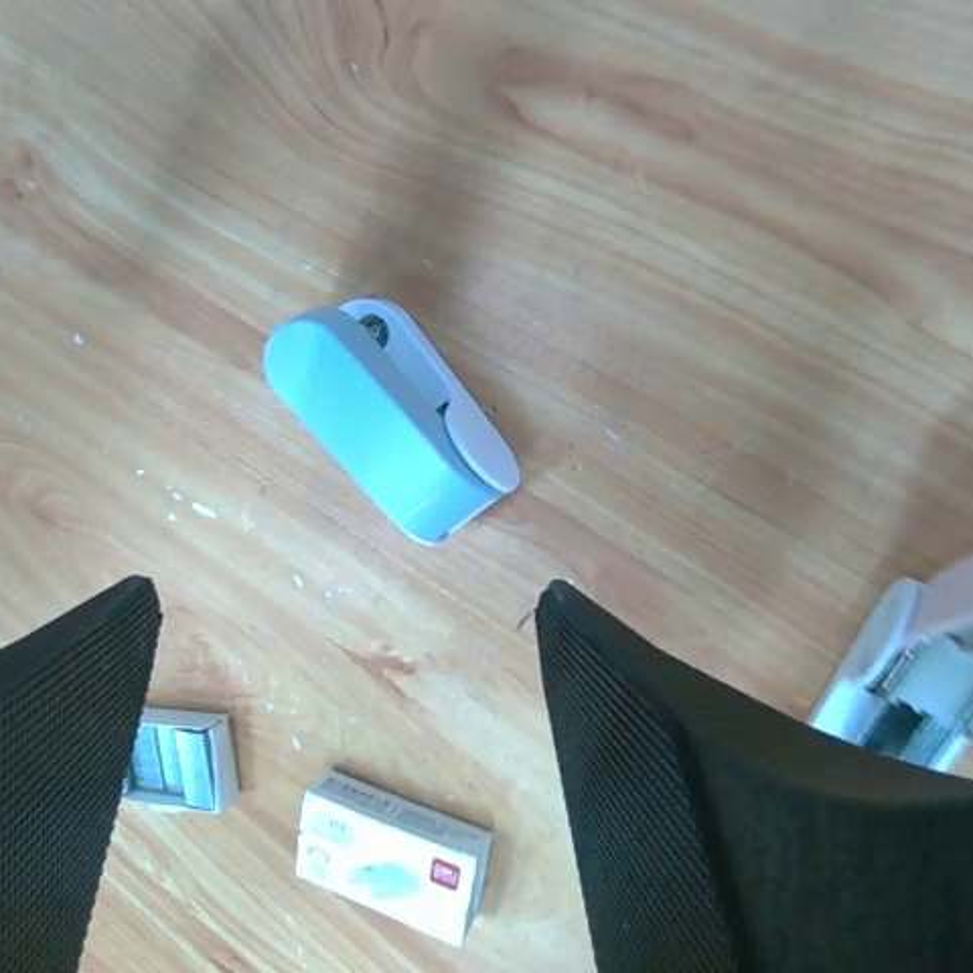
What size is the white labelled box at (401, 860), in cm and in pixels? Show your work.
Real size ≈ 5.7 cm
Opposite edges: (298, 820), (481, 892)
Size in the image = √((481 - 298)² + (892 - 820)²) = 197 px
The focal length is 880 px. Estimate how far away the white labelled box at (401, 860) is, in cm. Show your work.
Distance from the camera = focal length × real size / size in the image = 880 × 5.7 / 197 = 25.5 cm
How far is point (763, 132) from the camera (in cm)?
18.9
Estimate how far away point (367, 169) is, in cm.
23.0
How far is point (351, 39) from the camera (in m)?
0.224
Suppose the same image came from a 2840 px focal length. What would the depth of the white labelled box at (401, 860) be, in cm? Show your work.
Distance from the camera = focal length × real size / size in the image = 2840 × 5.7 / 197 = 82.2 cm
